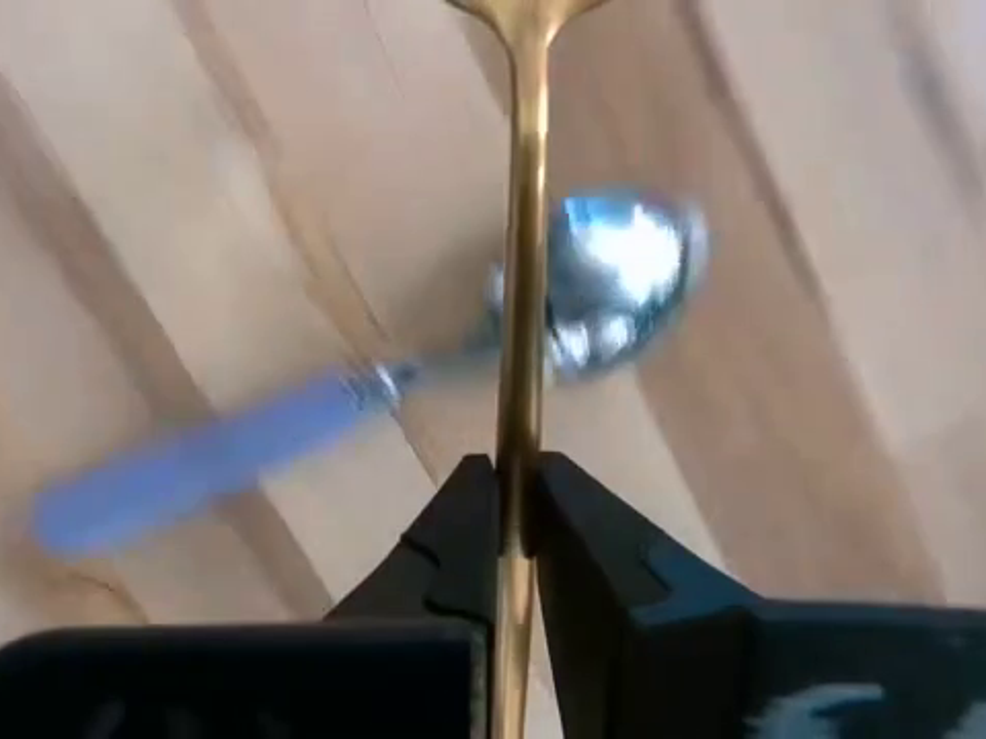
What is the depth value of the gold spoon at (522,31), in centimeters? About 12.7 centimeters
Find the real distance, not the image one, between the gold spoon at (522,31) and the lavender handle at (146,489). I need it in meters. About 0.126 meters
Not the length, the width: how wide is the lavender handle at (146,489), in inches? About 0.6 inches
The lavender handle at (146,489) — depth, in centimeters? About 15.3 centimeters
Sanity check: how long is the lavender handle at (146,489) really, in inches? About 3.4 inches
